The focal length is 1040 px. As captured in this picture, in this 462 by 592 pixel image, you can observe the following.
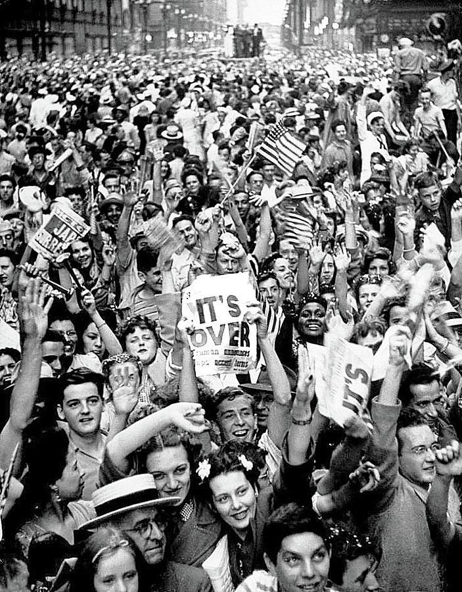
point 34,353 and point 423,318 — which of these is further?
point 423,318

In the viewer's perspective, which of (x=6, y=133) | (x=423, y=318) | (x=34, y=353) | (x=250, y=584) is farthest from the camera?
(x=6, y=133)

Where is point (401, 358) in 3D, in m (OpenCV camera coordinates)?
(0.60, 0.22, 3.64)

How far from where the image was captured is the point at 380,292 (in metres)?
5.06

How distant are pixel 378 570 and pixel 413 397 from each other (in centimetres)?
94

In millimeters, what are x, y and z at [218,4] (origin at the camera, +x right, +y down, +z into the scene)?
(-240, -5587, 19891)

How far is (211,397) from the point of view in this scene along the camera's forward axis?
4418 millimetres

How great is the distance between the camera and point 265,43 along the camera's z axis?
67.2ft

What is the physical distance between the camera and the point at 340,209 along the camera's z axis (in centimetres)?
860

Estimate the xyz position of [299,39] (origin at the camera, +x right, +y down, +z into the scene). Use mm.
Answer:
(1382, -5177, 20938)

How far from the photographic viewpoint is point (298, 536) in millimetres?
3254

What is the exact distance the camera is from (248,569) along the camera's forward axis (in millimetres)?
3570

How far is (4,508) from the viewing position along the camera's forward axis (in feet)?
11.6

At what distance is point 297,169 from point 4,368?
5689 mm

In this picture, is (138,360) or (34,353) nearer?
(34,353)

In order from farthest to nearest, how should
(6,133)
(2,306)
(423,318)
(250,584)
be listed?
1. (6,133)
2. (2,306)
3. (423,318)
4. (250,584)

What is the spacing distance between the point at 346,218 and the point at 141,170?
125 inches

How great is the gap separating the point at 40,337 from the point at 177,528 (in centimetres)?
95

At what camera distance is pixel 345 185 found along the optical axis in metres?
9.34

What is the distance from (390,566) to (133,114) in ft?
43.0

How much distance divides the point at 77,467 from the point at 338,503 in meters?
0.97

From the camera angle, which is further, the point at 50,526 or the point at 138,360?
the point at 138,360

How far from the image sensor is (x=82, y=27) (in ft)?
66.9
